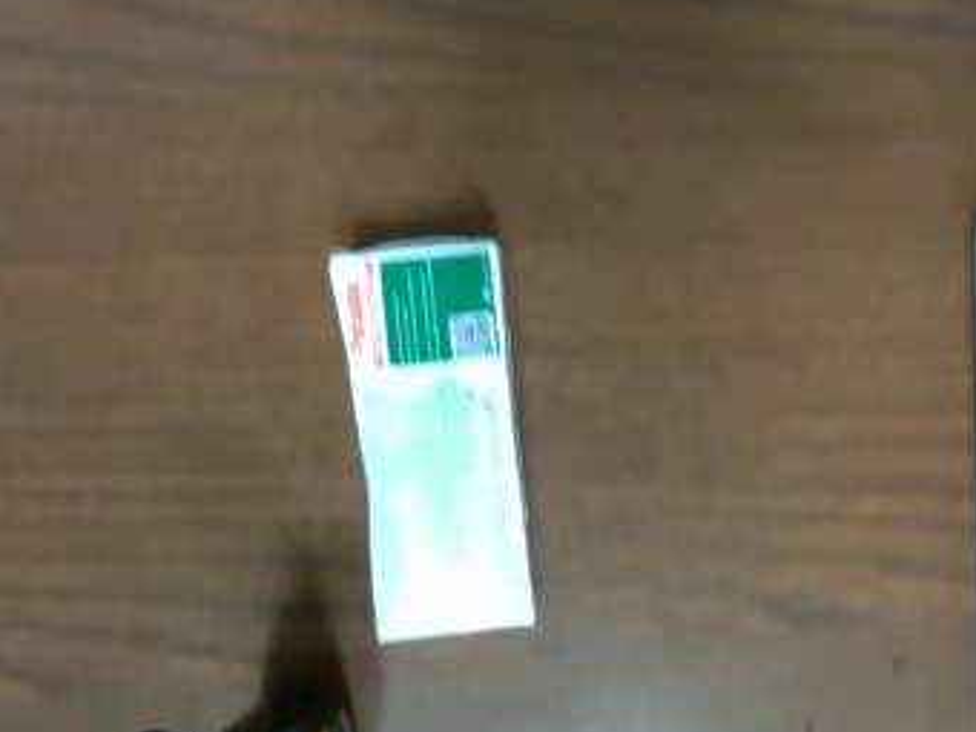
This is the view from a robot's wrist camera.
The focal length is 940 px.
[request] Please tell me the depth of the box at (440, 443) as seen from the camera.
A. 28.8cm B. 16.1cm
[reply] A.
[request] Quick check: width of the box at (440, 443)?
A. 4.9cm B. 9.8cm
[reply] A.
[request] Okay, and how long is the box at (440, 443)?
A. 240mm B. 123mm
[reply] B.
